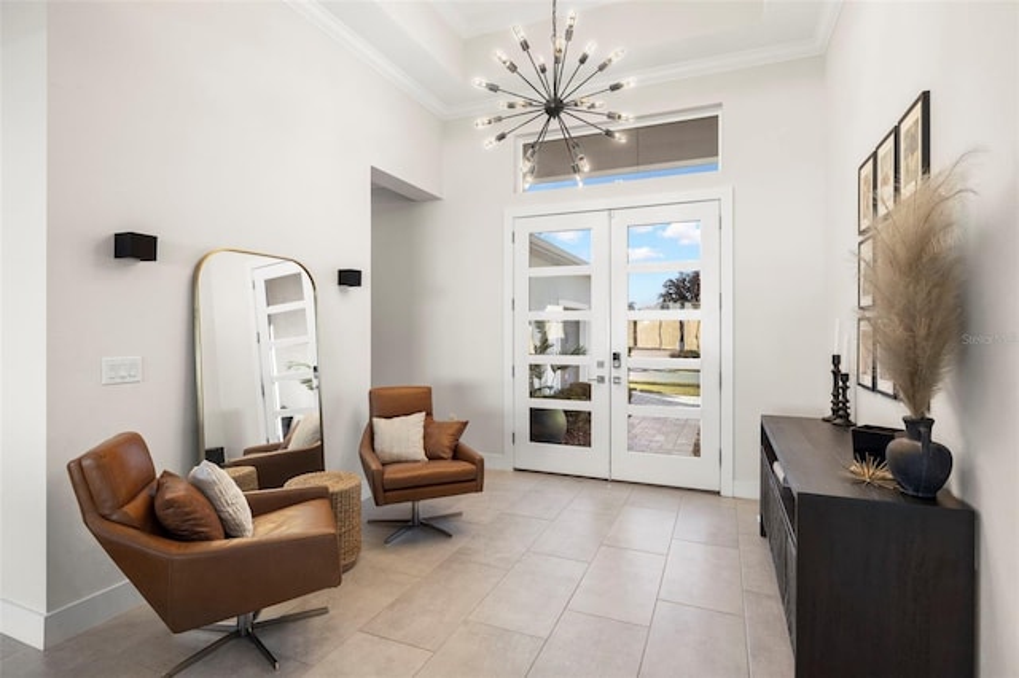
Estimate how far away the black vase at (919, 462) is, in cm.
168.4
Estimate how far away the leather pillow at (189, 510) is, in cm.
196.7
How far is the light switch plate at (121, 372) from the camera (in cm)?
247.9
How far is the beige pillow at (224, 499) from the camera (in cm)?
215.8
